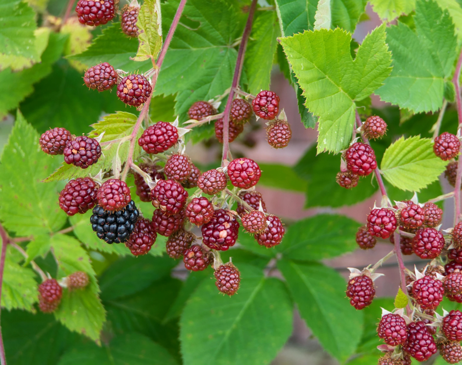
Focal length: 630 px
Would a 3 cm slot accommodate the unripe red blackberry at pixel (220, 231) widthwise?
Yes.
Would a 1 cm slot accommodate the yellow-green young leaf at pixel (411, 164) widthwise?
No.
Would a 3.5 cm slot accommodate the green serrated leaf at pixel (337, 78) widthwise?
No.
